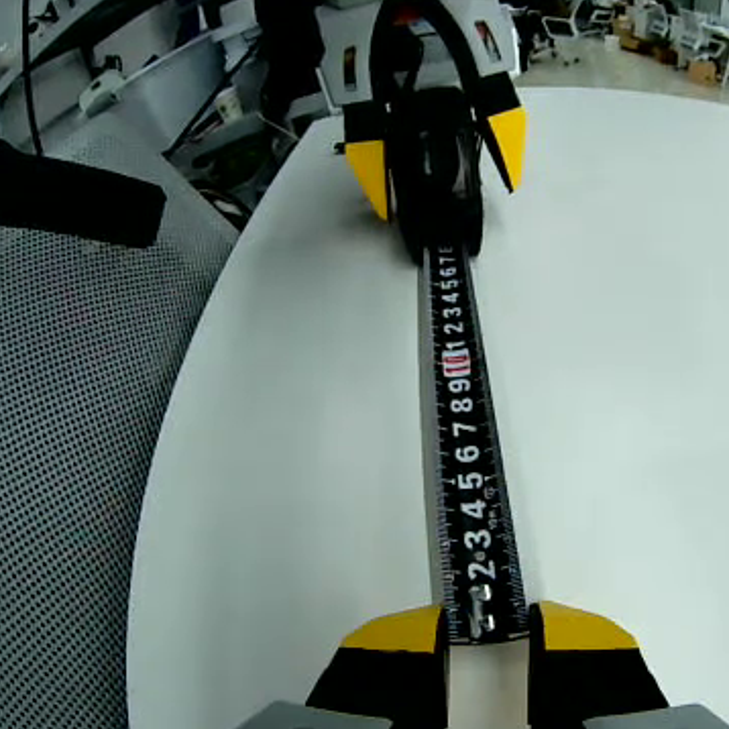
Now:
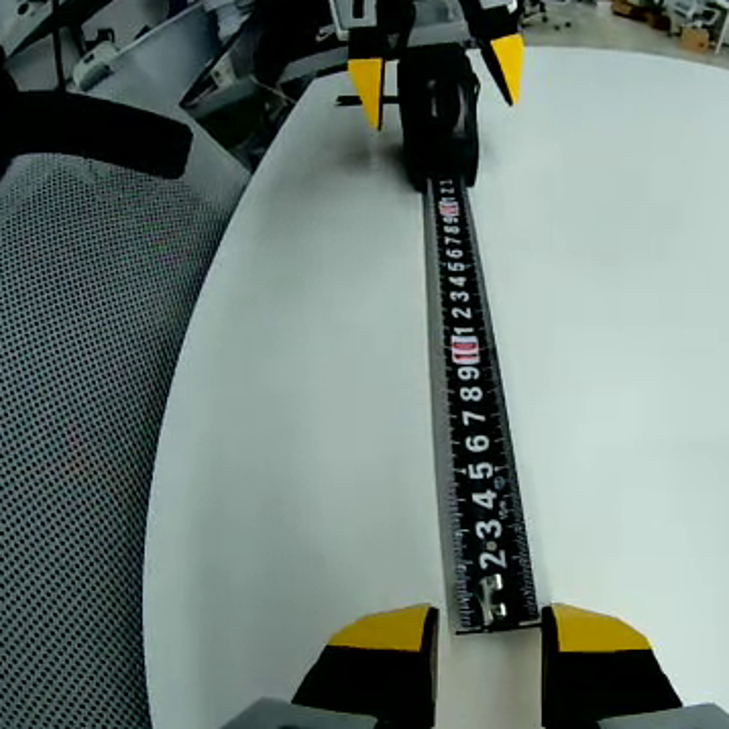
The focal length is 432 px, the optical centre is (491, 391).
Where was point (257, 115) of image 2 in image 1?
[264, 151]
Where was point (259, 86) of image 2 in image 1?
[266, 123]
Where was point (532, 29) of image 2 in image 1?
[541, 66]
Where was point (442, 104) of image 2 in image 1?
[438, 160]
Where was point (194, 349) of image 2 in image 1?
[174, 423]
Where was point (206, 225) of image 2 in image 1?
[195, 278]
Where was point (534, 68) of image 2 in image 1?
[542, 115]
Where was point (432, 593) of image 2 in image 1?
out of view
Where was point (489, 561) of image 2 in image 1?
moved
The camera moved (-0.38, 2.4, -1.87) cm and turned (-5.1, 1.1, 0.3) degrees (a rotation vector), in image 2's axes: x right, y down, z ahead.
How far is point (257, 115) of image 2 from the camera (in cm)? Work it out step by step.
Match in image 1: (264, 151)
Lens distortion: too large to triangulate
Depth by eye ≈ 101.0 cm
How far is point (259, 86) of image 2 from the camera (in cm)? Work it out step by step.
Match in image 1: (266, 123)
Lens distortion: too large to triangulate
Depth by eye ≈ 82.3 cm
